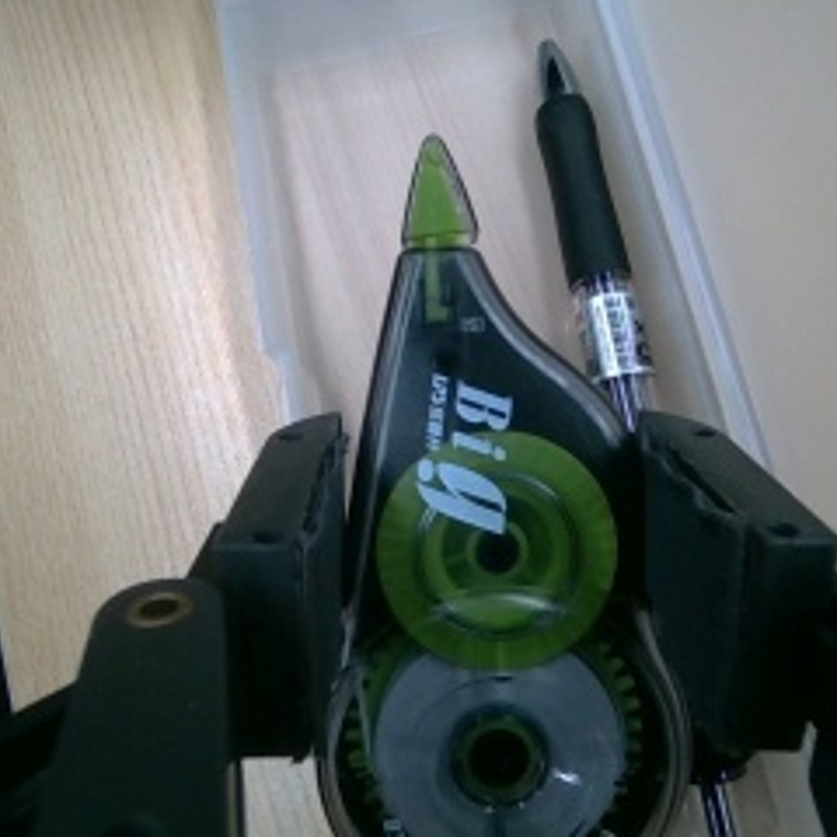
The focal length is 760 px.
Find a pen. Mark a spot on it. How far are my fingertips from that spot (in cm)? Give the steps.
Where the fingertips would meet: at (484, 462), depth: about 11.2 cm
Pen: at (591, 245), depth: about 13.7 cm
Ahead = object depth - fingertip depth = 13.7 - 11.2 = 2.5 cm
Right of the fingertips: about 2.1 cm
Down from the fingertips: about -3.8 cm
Distance = sqrt(ahead^2 + right^2 + down^2) = sqrt(2.5^2 + 2.1^2 + (-3.8)^2) = 5.0 cm
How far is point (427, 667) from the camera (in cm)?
8.9
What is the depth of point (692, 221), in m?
0.150
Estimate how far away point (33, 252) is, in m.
0.158
